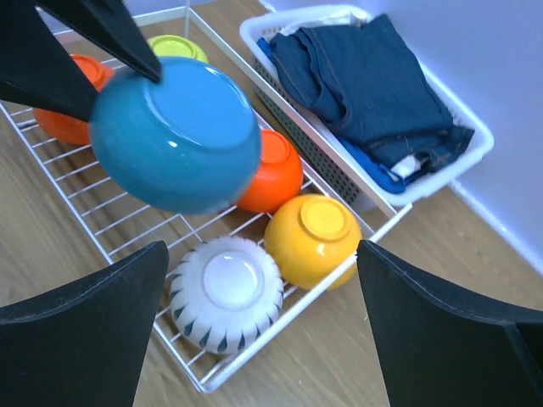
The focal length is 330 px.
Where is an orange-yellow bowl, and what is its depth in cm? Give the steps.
Position in the image: (314, 232)
Edge pixels: (283, 205), (335, 266)
Apparent size = sqrt((335 - 283)^2 + (266 - 205)^2) = 80 px
True size ≈ 8.5 cm
Distance = focal length * true size / apparent size = 330 * 8.5 / 80 = 35.1 cm
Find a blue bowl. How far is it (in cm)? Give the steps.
Position in the image: (176, 140)
Edge pixels: (102, 90), (252, 176)
Apparent size = sqrt((252 - 102)^2 + (176 - 90)^2) = 173 px
True size ≈ 10.2 cm
Distance = focal length * true size / apparent size = 330 * 10.2 / 173 = 19.5 cm
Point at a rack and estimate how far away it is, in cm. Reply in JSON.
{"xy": [117, 222], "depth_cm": 39.2}
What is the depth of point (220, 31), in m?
0.625
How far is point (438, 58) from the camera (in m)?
0.527
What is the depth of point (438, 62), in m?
0.529
